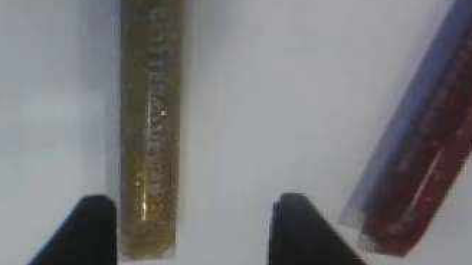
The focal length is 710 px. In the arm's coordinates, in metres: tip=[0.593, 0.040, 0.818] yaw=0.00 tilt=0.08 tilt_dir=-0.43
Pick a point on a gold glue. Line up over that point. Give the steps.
Gold glue: pixel (153, 66)
Where the gripper would land: (177, 123)
Gap right in the picture ≈ -0.006 m
Gap up in the picture ≈ 0.014 m
Picture right, in the arm's axes = (cos(yaw), sin(yaw)) = (cos(0.00), sin(0.00)) = (1.000, 0.000)
Picture up, in the arm's axes = (-sin(yaw), cos(yaw)) = (0.000, 1.000)
Move = gap right * picture right + gap up * picture up = -0.006 * (1.000, 0.000) + 0.014 * (0.000, 1.000) = (-0.006, 0.014) m
New position = tip + move = (0.593, 0.040) + (-0.006, 0.014) = (0.587, 0.054) m
Distance to move = sqrt((-0.006)^2 + 0.014^2) = 0.015 m
Lined up before moving (within 0.02 m)? 0.015 < 0.02, so yes
